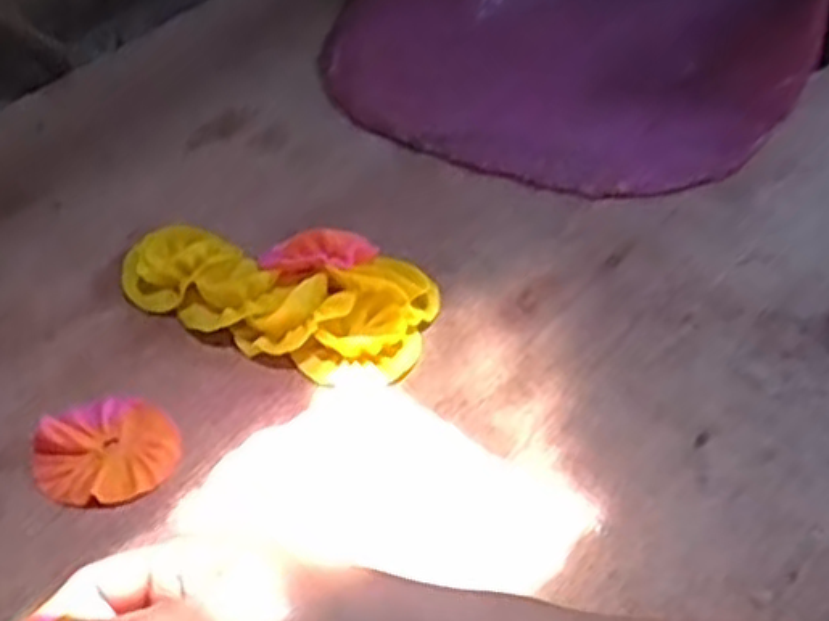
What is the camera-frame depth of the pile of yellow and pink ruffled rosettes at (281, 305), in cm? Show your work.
Edges: (121, 283), (435, 321)
Real size across the line of sight ~ 18.3 cm
Apparent size = sqrt((435 - 121)**2 + (321 - 283)**2) = 316 px
Focal length ~ 1030 px
Depth = focal length * real size / apparent size = 1030 * 18.3 / 316 = 59.6 cm
